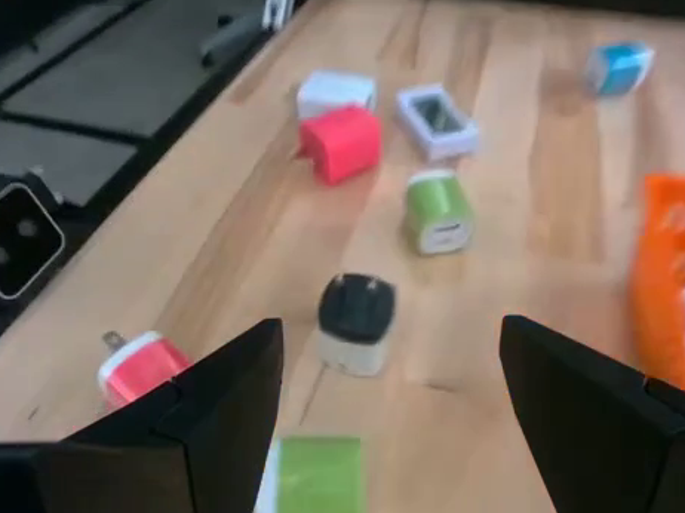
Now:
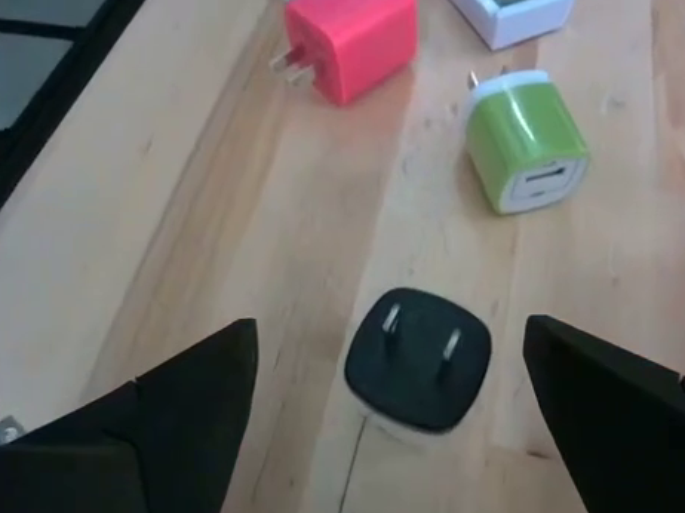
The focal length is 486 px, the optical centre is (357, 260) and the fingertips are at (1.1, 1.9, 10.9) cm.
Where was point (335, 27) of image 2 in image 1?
[329, 139]
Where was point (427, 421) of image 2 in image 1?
[360, 332]
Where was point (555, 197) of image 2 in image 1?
[456, 246]
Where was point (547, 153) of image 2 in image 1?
[449, 213]
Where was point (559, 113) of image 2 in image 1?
[461, 193]
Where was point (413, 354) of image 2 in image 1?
[354, 298]
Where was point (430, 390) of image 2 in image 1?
[363, 317]
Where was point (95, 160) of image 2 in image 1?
[160, 210]
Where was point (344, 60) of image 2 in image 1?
[333, 158]
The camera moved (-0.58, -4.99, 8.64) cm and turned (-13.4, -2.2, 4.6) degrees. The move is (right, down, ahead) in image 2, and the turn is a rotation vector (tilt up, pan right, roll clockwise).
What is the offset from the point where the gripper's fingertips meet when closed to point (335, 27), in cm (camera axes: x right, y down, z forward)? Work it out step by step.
Same point in image 1: (329, 139)
Lens distortion: small
Corrected for the turn = (329, 139) rotated by (13.4, 2.2, -4.6) degrees = (331, 11)
Shift in y = 11 - 27 = -16 px
Pixels from centre = 11 - 260 = -249 px
Depth = (focal length * move down - pixels from centre * move ahead) / shift = (486 * (-4.99) - (-249) * 8.64) / (-16) = (-2425.14 - (-2151.36)) / (-16) = -273.78 / (-16) = 17.1 cm
Right of the camera = (x - centre x) * depth / focal length = (335 - 357) * 17.1 / 486 = -0.8 cm
Down from the camera = (y - centre y) * depth / focal length = (27 - 260) * 17.1 / 486 = -8.2 cm
From the fingertips = (right, down, depth) - fingertips = (-0.8, -8.2, 17.1) - (1.1, 1.9, 10.9) = (-1.9, -10.1, 6.2) cm
Would closing now pinch that exact spot? no
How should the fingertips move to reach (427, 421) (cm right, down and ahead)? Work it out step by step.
Same point in image 1: (360, 332)
Lens distortion: small
Corrected for the turn = (360, 332) rotated by (13.4, 2.2, -4.6) degrees = (380, 217)
Shift in y = 217 - 421 = -204 px
Pixels from centre = 217 - 260 = -43 px
Depth = (focal length * move down - pixels from centre * move ahead) / shift = (486 * (-4.99) - (-43) * 8.64) / (-204) = (-2425.14 - (-371.52)) / (-204) = -2053.62 / (-204) = 10.1 cm
Right of the camera = (x - centre x) * depth / focal length = (427 - 357) * 10.1 / 486 = 1.5 cm
Down from the camera = (y - centre y) * depth / focal length = (421 - 260) * 10.1 / 486 = 3.3 cm
From the fingertips = (right, down, depth) - fingertips = (1.5, 3.3, 10.1) - (1.1, 1.9, 10.9) = (0.4, 1.4, -0.8) cm
Would closing now pinch that exact spot? maybe
